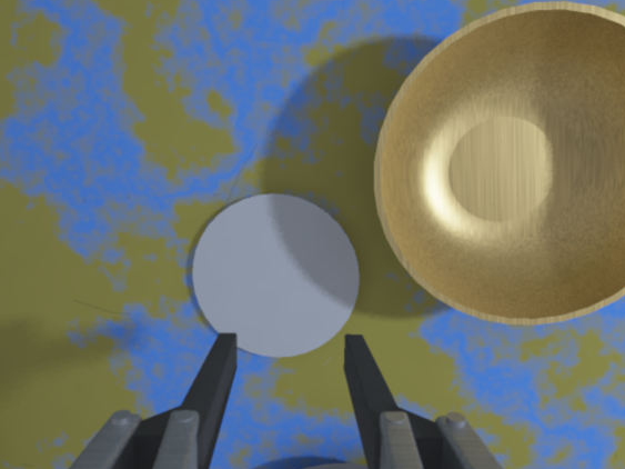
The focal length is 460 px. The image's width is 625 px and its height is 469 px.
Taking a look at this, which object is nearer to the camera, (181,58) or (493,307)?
(493,307)

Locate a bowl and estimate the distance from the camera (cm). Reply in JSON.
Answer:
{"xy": [526, 163], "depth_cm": 24.3}

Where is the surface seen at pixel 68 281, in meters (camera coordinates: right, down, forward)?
(-0.148, 0.029, 0.276)

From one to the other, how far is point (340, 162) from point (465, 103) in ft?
0.230

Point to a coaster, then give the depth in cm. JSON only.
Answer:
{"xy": [275, 275], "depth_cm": 26.2}

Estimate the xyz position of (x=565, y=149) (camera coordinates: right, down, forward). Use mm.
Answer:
(129, -43, 240)

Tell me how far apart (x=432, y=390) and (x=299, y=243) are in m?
0.117

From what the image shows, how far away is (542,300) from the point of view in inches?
8.80

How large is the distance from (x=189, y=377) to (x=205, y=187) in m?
0.117

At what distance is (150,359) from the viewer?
281 mm

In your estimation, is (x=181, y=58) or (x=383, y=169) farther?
(x=181, y=58)

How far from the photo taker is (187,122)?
0.255 m

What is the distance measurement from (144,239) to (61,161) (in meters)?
0.065

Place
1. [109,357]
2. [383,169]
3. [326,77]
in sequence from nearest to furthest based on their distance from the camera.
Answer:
[383,169], [326,77], [109,357]

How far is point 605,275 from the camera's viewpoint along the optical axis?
21.9 centimetres

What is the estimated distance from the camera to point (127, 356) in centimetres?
28.2

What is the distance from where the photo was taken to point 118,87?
0.254 meters

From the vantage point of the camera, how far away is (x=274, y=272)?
26.2cm

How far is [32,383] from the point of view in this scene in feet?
0.950
